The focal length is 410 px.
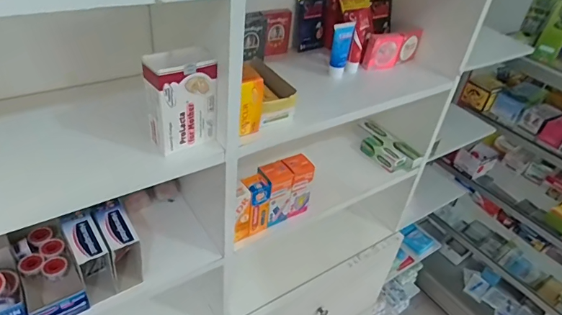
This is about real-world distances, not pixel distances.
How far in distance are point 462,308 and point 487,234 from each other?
15.71 inches

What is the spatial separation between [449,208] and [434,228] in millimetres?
190

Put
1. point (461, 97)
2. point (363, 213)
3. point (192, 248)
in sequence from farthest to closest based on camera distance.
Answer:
1. point (461, 97)
2. point (363, 213)
3. point (192, 248)

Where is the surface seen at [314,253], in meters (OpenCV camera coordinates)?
(0.076, 0.218, 0.921)

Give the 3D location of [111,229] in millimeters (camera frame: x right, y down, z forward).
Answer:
(-240, 101, 574)

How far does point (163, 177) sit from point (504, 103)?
3.775 feet

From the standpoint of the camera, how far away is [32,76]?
0.584m

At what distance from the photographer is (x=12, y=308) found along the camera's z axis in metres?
0.513

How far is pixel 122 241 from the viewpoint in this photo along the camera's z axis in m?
0.558

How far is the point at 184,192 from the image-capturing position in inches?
30.05

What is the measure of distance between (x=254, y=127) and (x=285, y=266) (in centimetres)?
44.2

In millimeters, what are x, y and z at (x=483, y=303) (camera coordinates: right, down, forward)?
(759, 546, 1519)

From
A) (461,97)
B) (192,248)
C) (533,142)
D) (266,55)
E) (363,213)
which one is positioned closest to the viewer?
(192,248)

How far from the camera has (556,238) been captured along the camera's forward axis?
1.246 meters

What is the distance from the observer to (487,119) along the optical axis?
1270 millimetres

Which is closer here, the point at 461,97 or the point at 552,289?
the point at 461,97

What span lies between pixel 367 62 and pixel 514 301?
1.255 metres

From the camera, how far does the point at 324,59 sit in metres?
0.804

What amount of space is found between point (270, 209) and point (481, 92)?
0.949 metres

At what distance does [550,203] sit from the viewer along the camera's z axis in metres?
1.444

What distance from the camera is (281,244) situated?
35.29 inches

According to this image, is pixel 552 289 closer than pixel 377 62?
No

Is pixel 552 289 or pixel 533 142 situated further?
pixel 552 289
